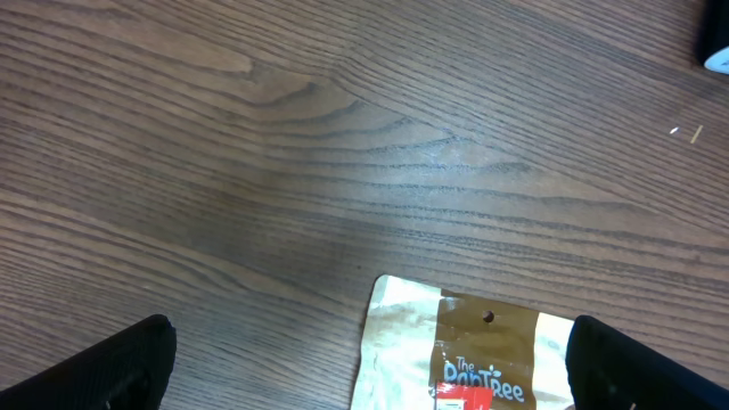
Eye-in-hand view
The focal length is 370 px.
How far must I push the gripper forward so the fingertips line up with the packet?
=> approx. 108 millimetres
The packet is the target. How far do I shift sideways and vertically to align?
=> 46 millimetres to the right; 120 millimetres down
